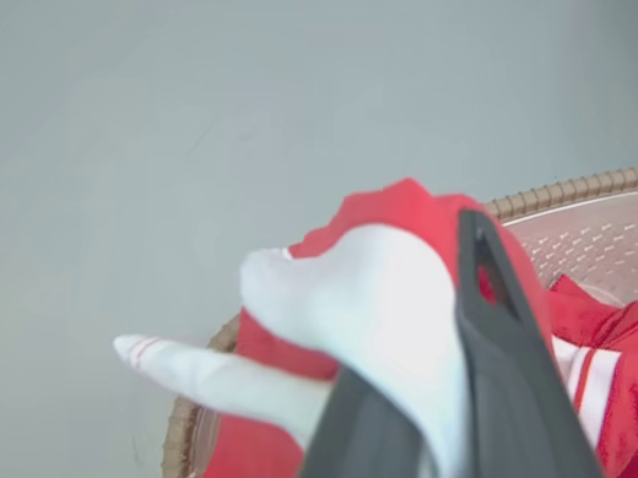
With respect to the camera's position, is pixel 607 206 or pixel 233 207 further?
pixel 233 207

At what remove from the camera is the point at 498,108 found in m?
0.445

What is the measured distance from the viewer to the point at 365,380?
0.228 ft

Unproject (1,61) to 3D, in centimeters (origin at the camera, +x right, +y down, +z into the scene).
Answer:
(-23.2, -13.4, 49.6)

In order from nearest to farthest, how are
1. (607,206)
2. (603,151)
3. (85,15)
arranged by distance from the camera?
(607,206) < (603,151) < (85,15)

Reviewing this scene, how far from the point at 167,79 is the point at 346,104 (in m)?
0.135

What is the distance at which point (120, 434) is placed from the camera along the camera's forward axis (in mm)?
407

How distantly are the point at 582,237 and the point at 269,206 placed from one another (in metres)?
0.222

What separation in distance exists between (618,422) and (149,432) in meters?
0.282

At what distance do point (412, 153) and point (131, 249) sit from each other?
0.203 m

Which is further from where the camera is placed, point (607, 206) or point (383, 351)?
point (607, 206)

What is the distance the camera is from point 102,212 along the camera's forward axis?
1.480 ft

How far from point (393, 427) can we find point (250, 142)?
0.405 metres

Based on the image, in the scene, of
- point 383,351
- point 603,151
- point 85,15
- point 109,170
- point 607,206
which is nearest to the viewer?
point 383,351

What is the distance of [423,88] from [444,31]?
0.058 metres

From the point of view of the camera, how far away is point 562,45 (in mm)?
456

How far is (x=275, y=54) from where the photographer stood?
0.477 metres

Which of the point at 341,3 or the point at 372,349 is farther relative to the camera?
the point at 341,3

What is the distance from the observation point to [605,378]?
244 mm

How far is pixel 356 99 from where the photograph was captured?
0.459 meters

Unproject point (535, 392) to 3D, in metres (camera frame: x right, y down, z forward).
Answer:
(0.024, 0.017, 0.065)

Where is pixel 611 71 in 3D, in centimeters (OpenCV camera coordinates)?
(23.6, -13.7, 44.5)

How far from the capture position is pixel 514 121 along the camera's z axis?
44.0 cm
